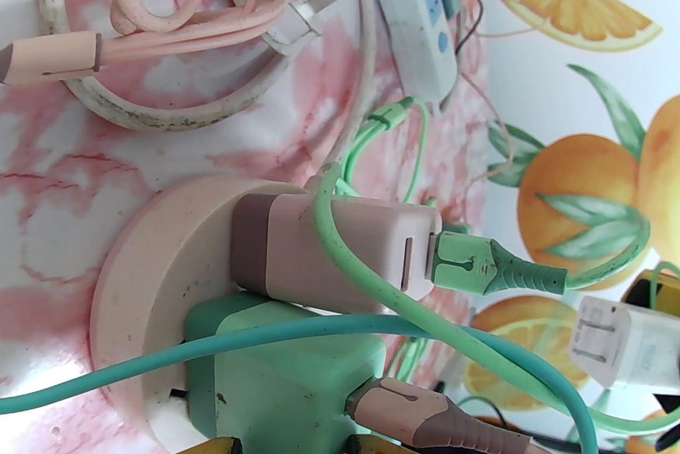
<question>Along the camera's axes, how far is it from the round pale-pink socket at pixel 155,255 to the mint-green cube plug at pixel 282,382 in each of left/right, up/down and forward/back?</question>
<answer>3.2 centimeters right, 2.6 centimeters down, 1.9 centimeters back</answer>
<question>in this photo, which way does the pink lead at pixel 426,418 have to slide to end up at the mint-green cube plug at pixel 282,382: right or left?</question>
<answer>left</answer>
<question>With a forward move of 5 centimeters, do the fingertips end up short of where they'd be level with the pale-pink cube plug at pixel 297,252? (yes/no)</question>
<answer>no</answer>
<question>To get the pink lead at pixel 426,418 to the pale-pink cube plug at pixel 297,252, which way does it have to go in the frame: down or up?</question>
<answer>up</answer>
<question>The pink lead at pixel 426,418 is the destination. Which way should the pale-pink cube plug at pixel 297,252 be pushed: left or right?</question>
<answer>right</answer>
